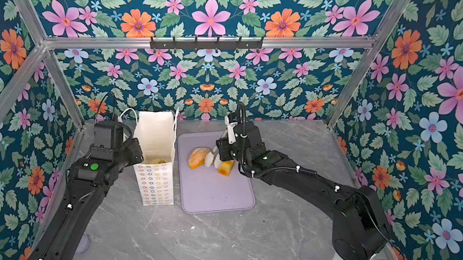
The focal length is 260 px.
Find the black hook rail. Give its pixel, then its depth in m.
(174, 44), 0.931 m
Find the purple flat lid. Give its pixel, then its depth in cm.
(85, 244), 86.2 cm
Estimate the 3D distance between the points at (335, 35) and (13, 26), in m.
1.082
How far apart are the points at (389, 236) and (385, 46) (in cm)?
74.3
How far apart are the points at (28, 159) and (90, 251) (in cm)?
38.6
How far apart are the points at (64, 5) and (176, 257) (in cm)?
90.2
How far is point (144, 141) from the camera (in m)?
0.984
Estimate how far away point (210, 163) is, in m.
0.987
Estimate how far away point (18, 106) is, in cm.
86.8
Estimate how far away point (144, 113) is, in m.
0.884
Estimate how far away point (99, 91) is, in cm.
114.5
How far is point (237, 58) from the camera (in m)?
1.018
